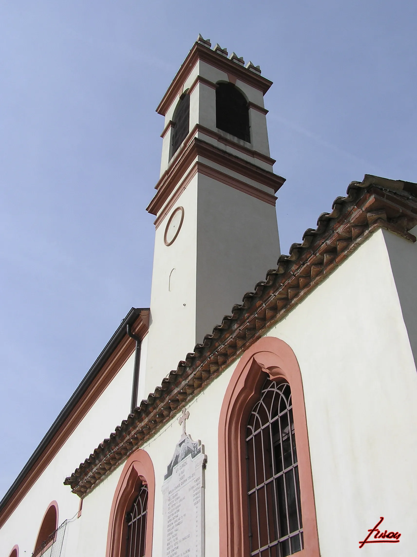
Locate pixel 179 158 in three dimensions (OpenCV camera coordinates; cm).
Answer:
(-60, -250, 1234)

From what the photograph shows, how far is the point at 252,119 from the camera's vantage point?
45.1 feet

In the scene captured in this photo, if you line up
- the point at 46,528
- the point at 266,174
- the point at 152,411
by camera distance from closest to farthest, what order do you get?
the point at 152,411, the point at 266,174, the point at 46,528

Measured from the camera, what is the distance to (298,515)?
5059 mm

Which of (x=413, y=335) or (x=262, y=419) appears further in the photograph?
(x=262, y=419)

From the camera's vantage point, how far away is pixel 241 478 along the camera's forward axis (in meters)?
5.88

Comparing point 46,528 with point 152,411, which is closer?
point 152,411

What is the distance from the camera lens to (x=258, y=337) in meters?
6.25

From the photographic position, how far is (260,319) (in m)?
6.18

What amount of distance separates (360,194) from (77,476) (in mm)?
7670

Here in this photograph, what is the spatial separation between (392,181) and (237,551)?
3.62 m

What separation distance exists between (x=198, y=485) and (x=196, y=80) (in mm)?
9814

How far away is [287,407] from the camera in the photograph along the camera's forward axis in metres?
5.64

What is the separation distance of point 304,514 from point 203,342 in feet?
9.99

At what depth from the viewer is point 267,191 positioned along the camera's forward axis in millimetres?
12352

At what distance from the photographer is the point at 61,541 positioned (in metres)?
11.7

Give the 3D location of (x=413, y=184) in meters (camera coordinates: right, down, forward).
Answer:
(1.79, -0.82, 5.18)

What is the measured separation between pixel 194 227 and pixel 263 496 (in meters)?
5.94

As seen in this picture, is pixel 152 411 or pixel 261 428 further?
pixel 152 411

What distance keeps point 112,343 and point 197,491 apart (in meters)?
6.86

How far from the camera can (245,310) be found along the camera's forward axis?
6.37 meters

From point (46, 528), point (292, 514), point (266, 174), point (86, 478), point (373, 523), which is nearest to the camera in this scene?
point (373, 523)

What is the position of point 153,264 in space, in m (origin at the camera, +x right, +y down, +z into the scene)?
(-1.13, -0.29, 12.34)
